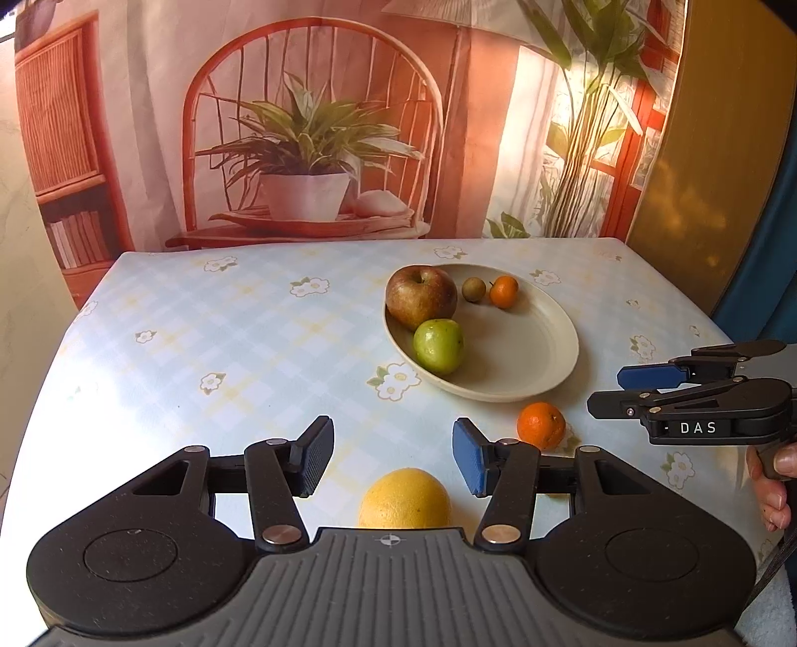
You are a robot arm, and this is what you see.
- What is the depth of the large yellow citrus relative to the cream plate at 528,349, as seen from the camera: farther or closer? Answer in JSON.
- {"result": "closer"}
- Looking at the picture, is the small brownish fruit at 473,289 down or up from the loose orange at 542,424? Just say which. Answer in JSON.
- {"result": "up"}
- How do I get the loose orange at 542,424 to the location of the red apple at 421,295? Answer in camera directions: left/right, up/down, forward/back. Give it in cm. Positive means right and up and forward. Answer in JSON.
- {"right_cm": -8.7, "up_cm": 10.2, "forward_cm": 6.4}
